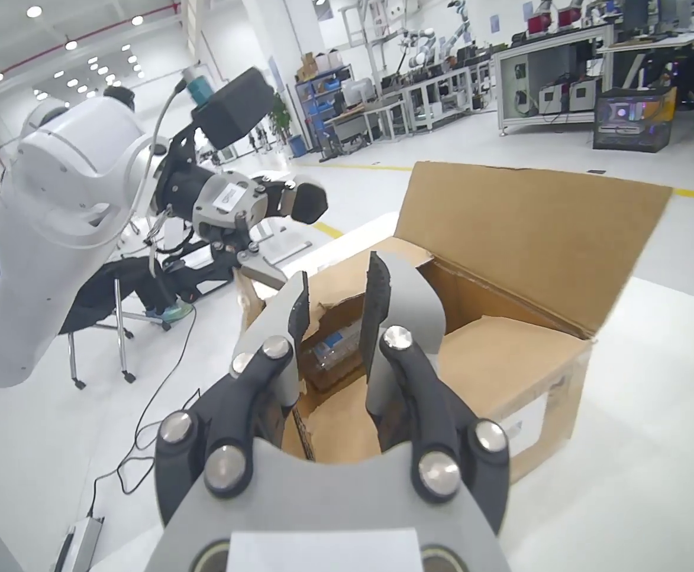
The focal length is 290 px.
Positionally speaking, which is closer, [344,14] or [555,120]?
[555,120]

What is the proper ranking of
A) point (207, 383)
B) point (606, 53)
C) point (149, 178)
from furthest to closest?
point (606, 53) → point (207, 383) → point (149, 178)

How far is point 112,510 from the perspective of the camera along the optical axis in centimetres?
103.4

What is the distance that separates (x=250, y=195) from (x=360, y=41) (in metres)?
6.290

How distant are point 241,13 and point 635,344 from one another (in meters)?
7.653

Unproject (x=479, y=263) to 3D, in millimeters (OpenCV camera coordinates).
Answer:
(149, -26, 323)

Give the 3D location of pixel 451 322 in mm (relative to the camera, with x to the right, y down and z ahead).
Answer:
(140, 49, 388)

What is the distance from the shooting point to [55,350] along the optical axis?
7.408 feet

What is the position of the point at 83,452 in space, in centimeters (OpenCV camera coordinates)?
(-131.2, 83.6, 130.7)

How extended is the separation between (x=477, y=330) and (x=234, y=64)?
7.397m

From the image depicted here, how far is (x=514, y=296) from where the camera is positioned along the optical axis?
0.288m

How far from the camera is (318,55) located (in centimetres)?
501.0

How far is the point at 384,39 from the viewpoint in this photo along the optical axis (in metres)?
4.551

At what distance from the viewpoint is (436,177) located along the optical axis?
38.9 cm

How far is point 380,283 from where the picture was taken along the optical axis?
109 mm

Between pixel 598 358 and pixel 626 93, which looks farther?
pixel 626 93

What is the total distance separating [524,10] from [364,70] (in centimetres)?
281.1

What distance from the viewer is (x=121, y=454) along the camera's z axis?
124.9cm

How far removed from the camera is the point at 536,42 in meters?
2.496

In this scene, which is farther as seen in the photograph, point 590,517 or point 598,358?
point 598,358

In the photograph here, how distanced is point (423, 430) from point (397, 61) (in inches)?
242.95

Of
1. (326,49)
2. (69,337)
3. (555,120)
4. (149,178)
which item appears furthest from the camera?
(326,49)

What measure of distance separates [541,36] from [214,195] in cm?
379.1
